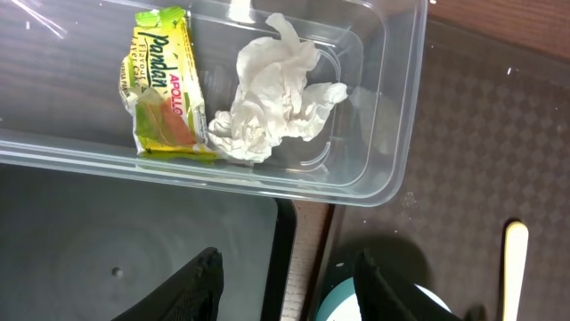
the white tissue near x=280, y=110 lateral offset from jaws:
Left: 0.5 centimeters
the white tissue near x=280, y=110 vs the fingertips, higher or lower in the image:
Higher
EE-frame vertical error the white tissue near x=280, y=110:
Up: 1.4 centimeters
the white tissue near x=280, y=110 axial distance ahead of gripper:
12.8 centimeters
